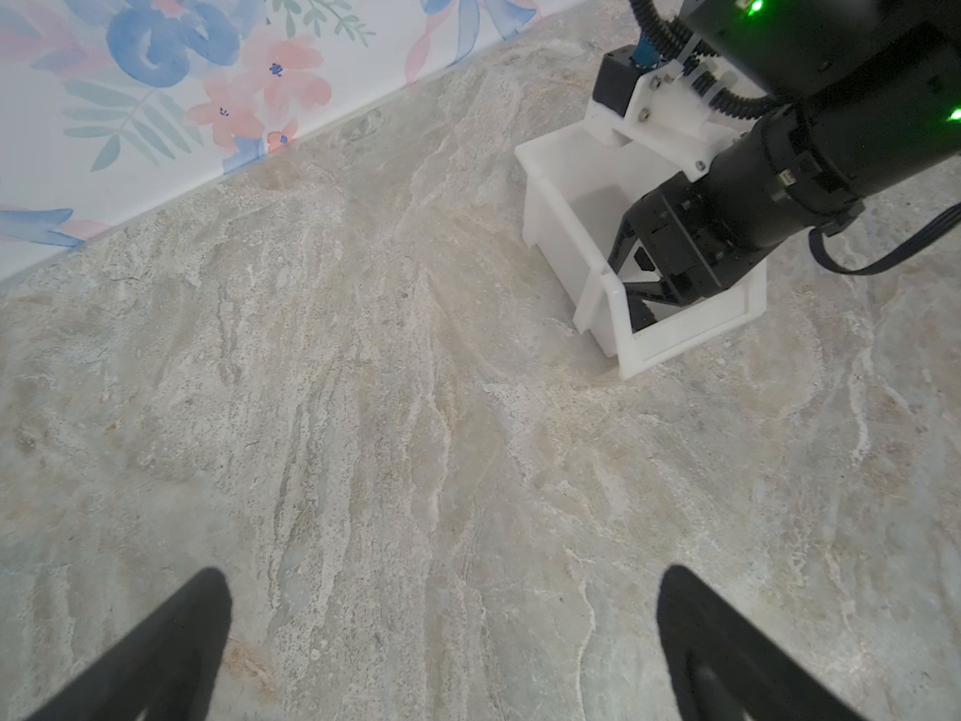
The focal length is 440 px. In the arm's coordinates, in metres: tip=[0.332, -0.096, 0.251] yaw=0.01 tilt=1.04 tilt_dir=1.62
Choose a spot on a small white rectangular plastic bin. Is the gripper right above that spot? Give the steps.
Small white rectangular plastic bin: at (588, 179)
Where the gripper would land: (470, 611)
Error right in the picture ~ 0.113 m
Error up in the picture ~ 0.301 m
Picture right, in the arm's axes = (cos(yaw), sin(yaw)) = (cos(0.01), sin(0.01)) = (1.000, 0.010)
Picture up, in the arm's axes = (-sin(yaw), cos(yaw)) = (-0.010, 1.000)
Move = error right * picture right + error up * picture up = 0.113 * (1.000, 0.010) + 0.301 * (-0.010, 1.000) = (0.110, 0.302) m
Goal = tip + move = (0.332, -0.096) + (0.110, 0.302) = (0.442, 0.206) m
Length of the move = sqrt(0.110**2 + 0.302**2) = 0.321 m
Lined up (within 0.02 m)? 0.321 >= 0.02, so no
